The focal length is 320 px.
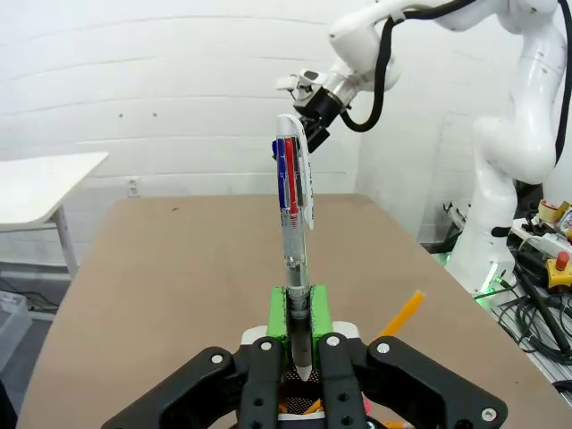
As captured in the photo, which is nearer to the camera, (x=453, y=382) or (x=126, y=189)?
(x=453, y=382)

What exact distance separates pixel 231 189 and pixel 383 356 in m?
1.631

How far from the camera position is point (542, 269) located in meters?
0.684

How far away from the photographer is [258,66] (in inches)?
56.72

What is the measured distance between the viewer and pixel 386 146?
1.705 m

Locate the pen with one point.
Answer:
(294,206)

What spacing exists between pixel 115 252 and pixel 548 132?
0.800 metres

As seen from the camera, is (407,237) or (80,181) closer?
(407,237)

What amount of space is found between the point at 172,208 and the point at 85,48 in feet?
4.082

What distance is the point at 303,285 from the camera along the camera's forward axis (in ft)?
0.446

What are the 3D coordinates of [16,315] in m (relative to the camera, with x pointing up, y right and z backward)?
(-0.498, -1.385, -1.197)

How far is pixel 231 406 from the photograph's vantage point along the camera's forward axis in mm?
99

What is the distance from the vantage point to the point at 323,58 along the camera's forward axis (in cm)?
147.4

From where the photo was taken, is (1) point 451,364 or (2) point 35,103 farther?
(2) point 35,103

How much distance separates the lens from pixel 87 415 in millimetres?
222

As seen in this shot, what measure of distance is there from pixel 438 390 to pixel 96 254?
526 millimetres

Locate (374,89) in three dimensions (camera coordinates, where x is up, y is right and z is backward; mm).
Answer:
(245, 172, -569)

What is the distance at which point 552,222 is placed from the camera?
809 mm
